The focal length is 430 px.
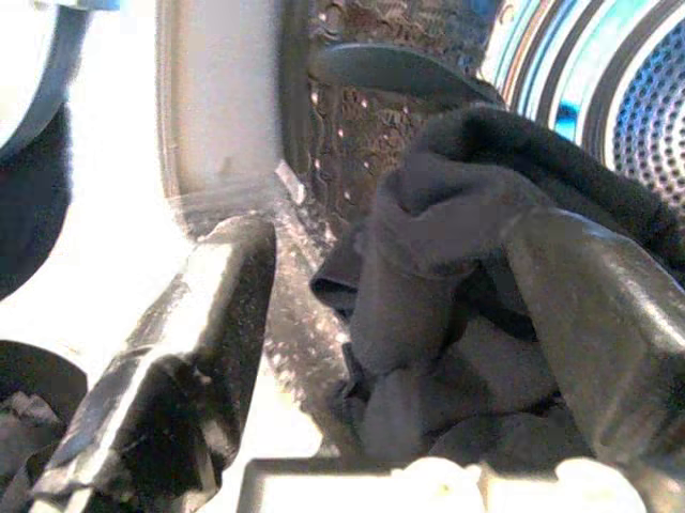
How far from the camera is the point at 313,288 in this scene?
194 mm

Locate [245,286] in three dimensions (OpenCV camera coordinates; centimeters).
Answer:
(-1.5, 0.7, 7.1)

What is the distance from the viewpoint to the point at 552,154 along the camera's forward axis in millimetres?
129

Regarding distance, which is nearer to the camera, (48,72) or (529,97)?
(48,72)

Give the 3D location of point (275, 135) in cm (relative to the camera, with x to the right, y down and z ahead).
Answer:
(-3.8, -6.5, 25.5)

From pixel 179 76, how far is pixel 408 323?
16.0cm

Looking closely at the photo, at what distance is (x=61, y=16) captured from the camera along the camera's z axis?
0.204 meters

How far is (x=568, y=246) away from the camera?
0.077m

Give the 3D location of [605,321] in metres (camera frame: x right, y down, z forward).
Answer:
(0.042, 0.012, 0.067)

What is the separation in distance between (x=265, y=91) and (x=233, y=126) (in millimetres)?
30

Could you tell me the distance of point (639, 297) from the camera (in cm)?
6.2

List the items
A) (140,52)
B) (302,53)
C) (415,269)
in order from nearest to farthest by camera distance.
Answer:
1. (415,269)
2. (140,52)
3. (302,53)

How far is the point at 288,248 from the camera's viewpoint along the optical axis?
0.233 meters

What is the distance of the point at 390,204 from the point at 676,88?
573 millimetres

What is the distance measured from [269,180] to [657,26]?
516 millimetres

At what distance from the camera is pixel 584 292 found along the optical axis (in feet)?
0.236

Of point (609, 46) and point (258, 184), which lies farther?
point (609, 46)

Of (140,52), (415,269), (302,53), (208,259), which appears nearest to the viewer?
(208,259)

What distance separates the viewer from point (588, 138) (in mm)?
560

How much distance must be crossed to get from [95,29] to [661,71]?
0.591 m

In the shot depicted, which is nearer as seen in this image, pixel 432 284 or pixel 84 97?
pixel 432 284

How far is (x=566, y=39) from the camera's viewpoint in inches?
21.04

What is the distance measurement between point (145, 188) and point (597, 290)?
19.0cm
